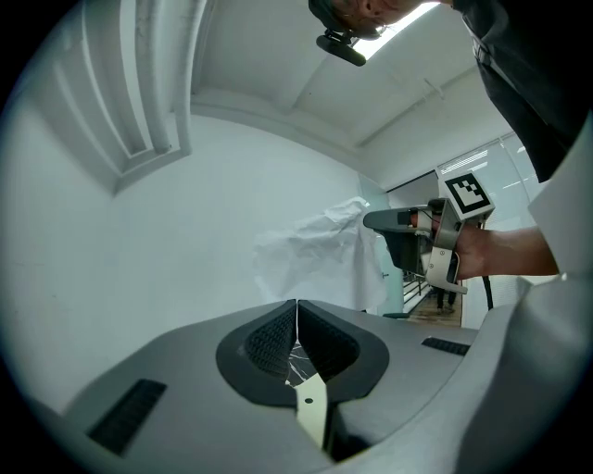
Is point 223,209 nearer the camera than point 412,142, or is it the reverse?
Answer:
Point 223,209.
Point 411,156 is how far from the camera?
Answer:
1.87 metres.
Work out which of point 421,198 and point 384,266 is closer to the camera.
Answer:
Point 384,266.
